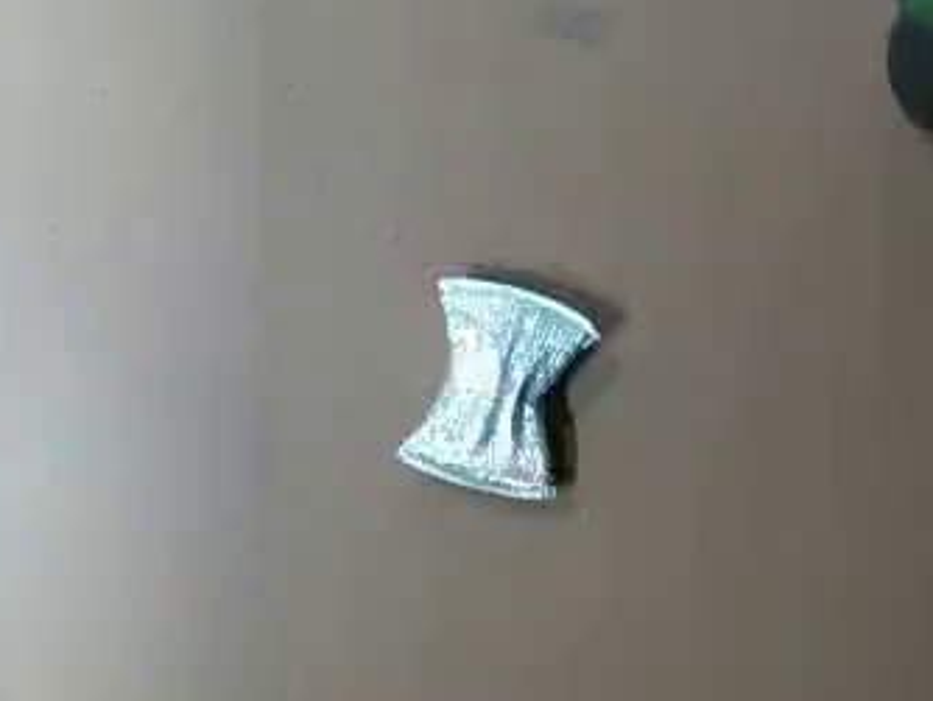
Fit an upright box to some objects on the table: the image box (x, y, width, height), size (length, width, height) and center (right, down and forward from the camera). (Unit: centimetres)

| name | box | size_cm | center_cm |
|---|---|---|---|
| silver foil wrapper | [397, 276, 204, 224] | [11.8, 9.1, 2.7] | [1.8, 2.2, 62.0] |

